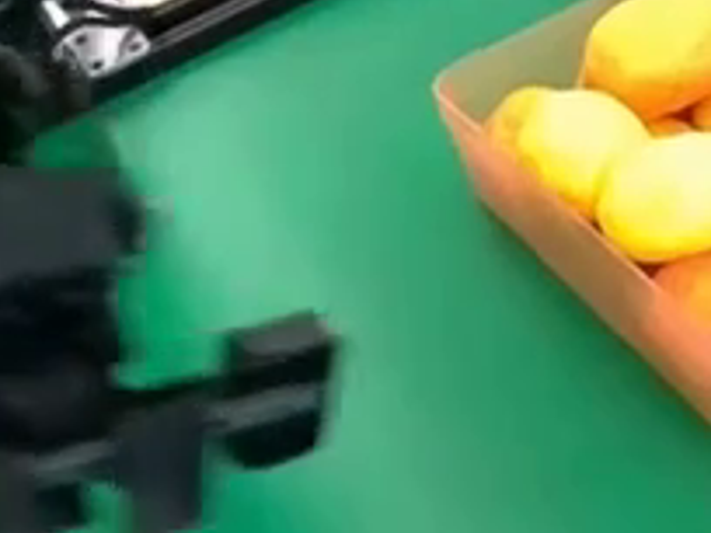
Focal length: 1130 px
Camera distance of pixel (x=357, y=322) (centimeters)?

57.6

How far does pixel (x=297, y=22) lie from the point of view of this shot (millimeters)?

850

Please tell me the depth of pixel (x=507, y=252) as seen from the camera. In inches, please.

23.0

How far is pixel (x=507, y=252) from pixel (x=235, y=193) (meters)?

0.194

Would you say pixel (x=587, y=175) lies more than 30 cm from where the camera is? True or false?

true

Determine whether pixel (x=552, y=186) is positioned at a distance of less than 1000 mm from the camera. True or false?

true

